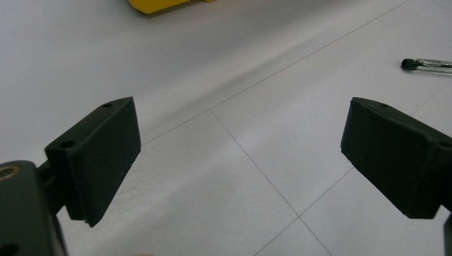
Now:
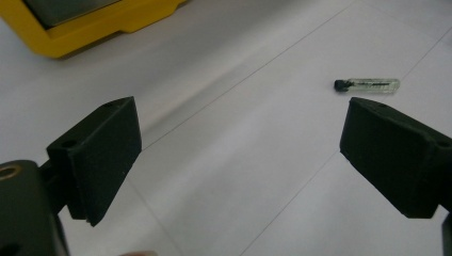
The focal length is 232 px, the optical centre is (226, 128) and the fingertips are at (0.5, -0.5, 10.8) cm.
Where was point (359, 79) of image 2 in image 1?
[428, 60]
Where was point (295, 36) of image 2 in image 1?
[363, 20]
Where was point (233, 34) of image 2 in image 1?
[304, 13]
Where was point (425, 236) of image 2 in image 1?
out of view
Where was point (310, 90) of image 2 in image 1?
[379, 66]
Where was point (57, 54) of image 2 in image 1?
[148, 11]
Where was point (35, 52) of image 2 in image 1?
[132, 5]
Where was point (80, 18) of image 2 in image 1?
out of view
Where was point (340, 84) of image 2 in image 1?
[409, 63]
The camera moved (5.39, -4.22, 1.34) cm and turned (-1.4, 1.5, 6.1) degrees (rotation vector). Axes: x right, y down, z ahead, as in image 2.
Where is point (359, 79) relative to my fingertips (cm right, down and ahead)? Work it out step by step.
Same point in image 1: (428, 60)
Lens distortion: small
Without the rotation = (428, 60) rotated by (1.4, -1.5, -6.1) degrees = (411, 35)
Shift in x = 411 - 359 = 52 px
Pixels from centre = 411 - 226 = 185 px
Depth = (focal length * move right - pixels from centre * move ahead) / shift = (232 * 5.39 - 185 * 1.34) / 52 = (1250.48 - 247.9) / 52 = 1002.58 / 52 = 19.3 cm
Right of the camera = (x - centre x) * depth / focal length = (359 - 226) * 19.3 / 232 = 11.1 cm
Down from the camera = (y - centre y) * depth / focal length = (79 - 128) * 19.3 / 232 = -4.1 cm
Offset = (right, down, depth) - fingertips = (11.1, -4.1, 19.3) - (0.5, -0.5, 10.8) = (10.6, -3.6, 8.5) cm
Between the fingers? no
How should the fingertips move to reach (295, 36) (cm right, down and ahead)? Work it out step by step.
Same point in image 1: (363, 20)
Lens distortion: small
Without the rotation = (363, 20) rotated by (1.4, -1.5, -6.1) degrees = (344, 1)
Shift in x = 344 - 295 = 49 px
Pixels from centre = 344 - 226 = 118 px
Depth = (focal length * move right - pixels from centre * move ahead) / shift = (232 * 5.39 - 118 * 1.34) / 49 = (1250.48 - 158.12) / 49 = 1092.36 / 49 = 22.3 cm
Right of the camera = (x - centre x) * depth / focal length = (295 - 226) * 22.3 / 232 = 6.6 cm
Down from the camera = (y - centre y) * depth / focal length = (36 - 128) * 22.3 / 232 = -8.8 cm
Offset = (right, down, depth) - fingertips = (6.6, -8.8, 22.3) - (0.5, -0.5, 10.8) = (6.1, -8.3, 11.5) cm
Between the fingers? no
